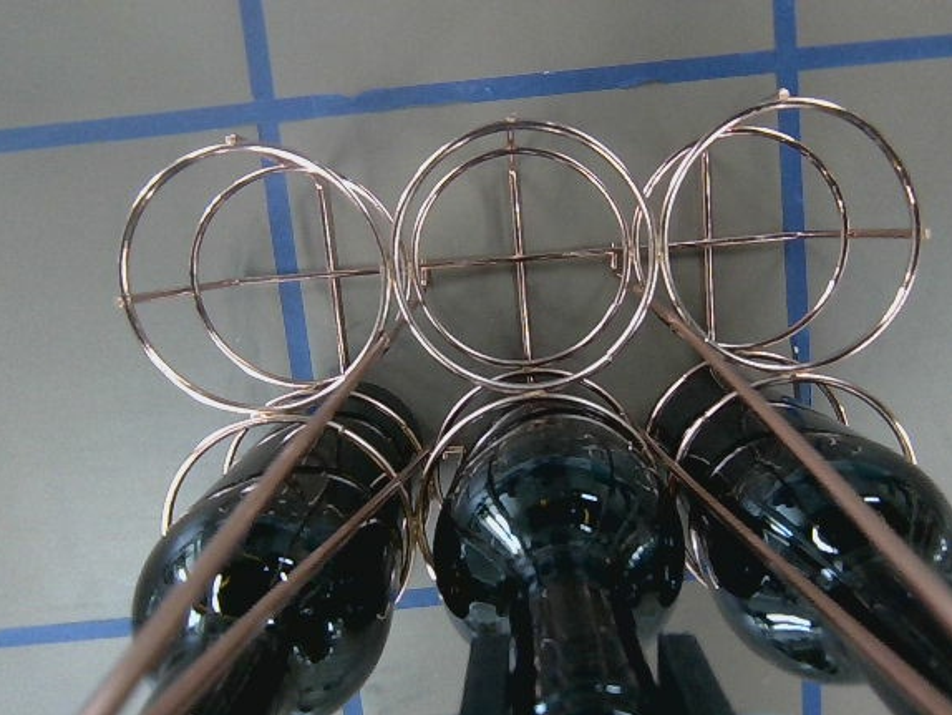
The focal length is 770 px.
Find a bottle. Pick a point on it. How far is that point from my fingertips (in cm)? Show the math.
Where the fingertips would meet: pixel (582, 676), depth ≈ 16.0 cm
Bottle: pixel (558, 538), depth ≈ 19.4 cm
Ahead = object depth - fingertip depth = 19.4 - 16.0 = 3.4 cm
Right of the fingertips ≈ -0.4 cm
Down from the fingertips ≈ -2.2 cm
Distance = √(ahead² + right² + down²) = √(3.4² + (-0.4)² + (-2.2)²) = 4.1 cm
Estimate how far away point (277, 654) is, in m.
0.190
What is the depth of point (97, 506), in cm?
37.9
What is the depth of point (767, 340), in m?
0.369
